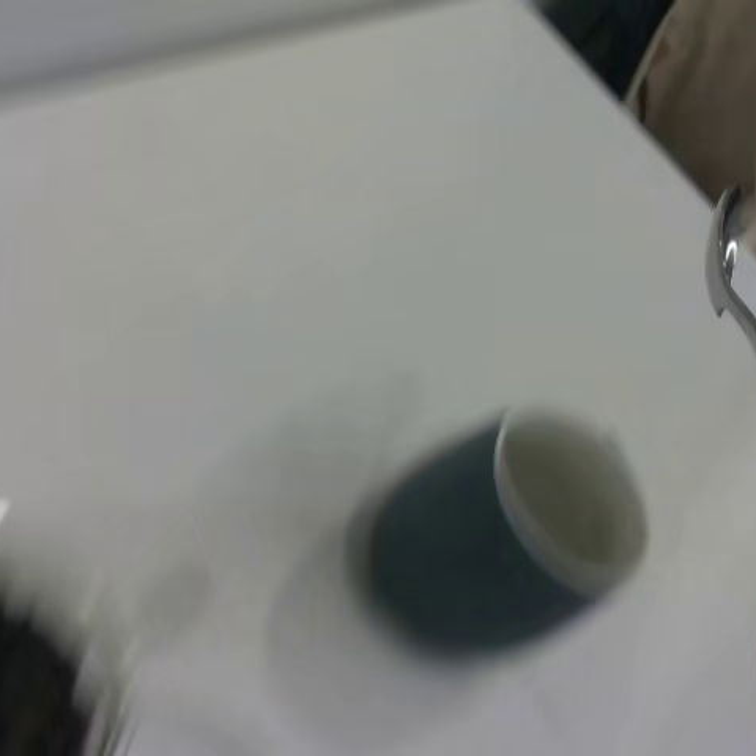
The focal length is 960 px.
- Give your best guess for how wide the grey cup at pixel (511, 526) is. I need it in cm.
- approx. 7.7 centimetres
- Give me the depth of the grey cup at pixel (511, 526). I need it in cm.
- approx. 33.4 centimetres
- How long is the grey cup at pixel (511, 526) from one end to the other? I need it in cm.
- approx. 11.3 centimetres
